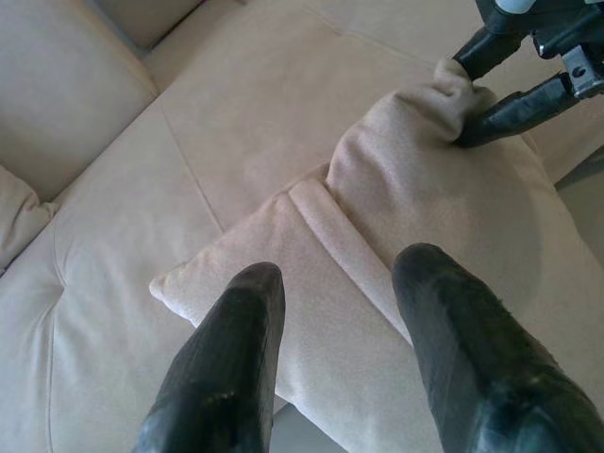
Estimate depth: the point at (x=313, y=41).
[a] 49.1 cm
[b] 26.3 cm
[a] 49.1 cm

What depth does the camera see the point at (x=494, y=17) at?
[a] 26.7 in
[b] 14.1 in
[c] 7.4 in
[c] 7.4 in

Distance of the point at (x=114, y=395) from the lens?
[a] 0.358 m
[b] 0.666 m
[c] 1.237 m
[a] 0.358 m

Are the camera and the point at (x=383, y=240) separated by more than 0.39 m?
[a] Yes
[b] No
[b] No

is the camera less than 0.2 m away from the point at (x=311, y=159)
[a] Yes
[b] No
[b] No

